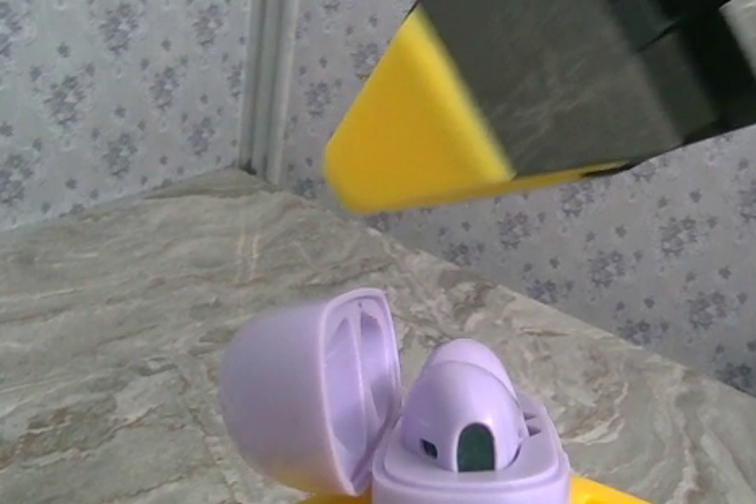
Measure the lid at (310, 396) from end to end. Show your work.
Actual size ≈ 1.9 cm
Opposite edges: (302, 304), (319, 491)
Size in the image = √((319 - 302)² + (491 - 304)²) = 188 px
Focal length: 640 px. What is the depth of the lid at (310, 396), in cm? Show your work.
Depth = focal length · actual size / size in the image = 640 · 1.9 / 188 = 6.5 cm
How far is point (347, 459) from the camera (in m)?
0.065
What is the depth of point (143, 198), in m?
0.666
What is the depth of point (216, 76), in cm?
75.0
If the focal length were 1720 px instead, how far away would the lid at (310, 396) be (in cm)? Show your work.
Depth = focal length · actual size / size in the image = 1720 · 1.9 / 188 = 17.4 cm
